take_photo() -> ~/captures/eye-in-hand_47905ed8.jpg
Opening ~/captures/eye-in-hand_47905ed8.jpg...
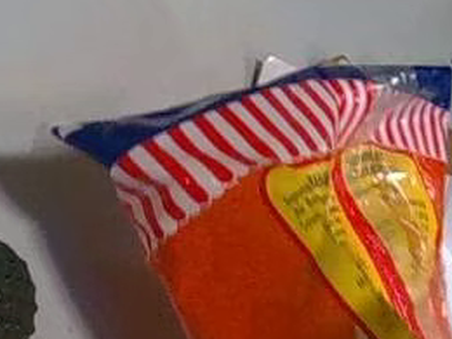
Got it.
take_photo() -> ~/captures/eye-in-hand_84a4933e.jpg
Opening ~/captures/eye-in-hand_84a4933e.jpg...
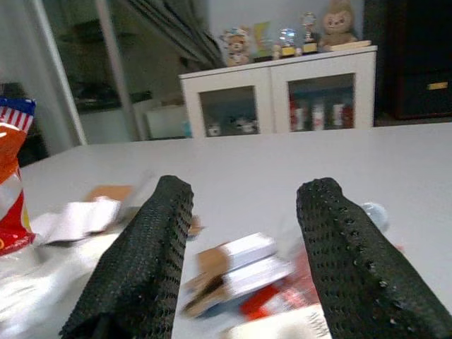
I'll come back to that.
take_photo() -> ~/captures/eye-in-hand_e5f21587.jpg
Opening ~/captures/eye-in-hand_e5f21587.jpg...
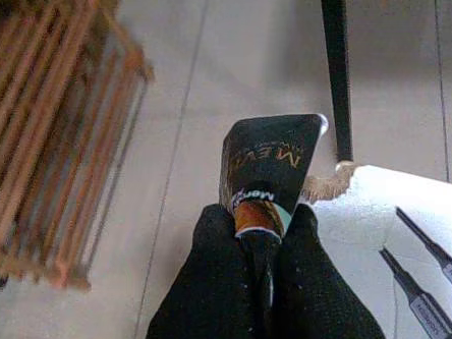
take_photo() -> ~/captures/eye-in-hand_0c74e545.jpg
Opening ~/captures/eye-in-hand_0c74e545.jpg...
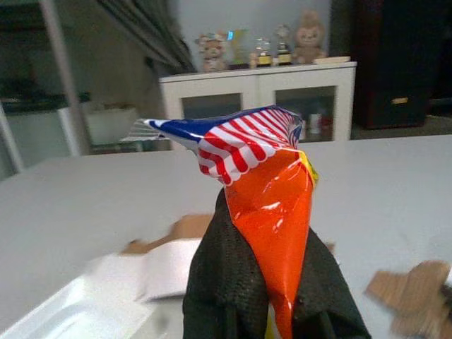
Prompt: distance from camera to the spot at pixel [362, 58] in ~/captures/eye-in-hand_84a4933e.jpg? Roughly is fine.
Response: 0.93 metres

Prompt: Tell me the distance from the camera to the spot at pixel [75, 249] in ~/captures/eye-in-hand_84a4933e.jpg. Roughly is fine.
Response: 0.33 metres

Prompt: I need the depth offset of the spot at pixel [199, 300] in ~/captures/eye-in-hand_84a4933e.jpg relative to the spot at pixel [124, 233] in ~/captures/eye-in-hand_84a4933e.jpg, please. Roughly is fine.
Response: 0.18 metres

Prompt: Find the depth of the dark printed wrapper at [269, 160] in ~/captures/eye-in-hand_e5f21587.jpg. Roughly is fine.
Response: 0.10 metres

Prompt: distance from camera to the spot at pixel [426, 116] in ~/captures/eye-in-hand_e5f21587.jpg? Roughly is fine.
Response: 0.80 metres

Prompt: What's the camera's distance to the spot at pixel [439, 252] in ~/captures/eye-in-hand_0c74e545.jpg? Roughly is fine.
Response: 0.31 metres

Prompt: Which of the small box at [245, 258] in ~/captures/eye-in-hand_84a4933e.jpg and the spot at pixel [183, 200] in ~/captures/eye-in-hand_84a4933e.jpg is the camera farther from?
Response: the small box at [245, 258] in ~/captures/eye-in-hand_84a4933e.jpg

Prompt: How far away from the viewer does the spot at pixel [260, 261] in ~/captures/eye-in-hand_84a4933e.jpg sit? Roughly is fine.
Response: 0.26 metres

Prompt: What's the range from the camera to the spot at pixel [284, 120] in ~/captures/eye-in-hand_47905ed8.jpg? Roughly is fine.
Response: 0.13 metres

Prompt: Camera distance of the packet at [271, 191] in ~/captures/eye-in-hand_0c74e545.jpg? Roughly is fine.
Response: 0.07 metres

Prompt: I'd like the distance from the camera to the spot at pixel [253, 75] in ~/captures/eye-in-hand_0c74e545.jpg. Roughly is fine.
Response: 1.04 metres

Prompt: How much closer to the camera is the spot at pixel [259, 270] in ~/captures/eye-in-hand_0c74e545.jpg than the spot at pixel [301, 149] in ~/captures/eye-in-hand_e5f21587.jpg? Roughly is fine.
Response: 0.04 metres

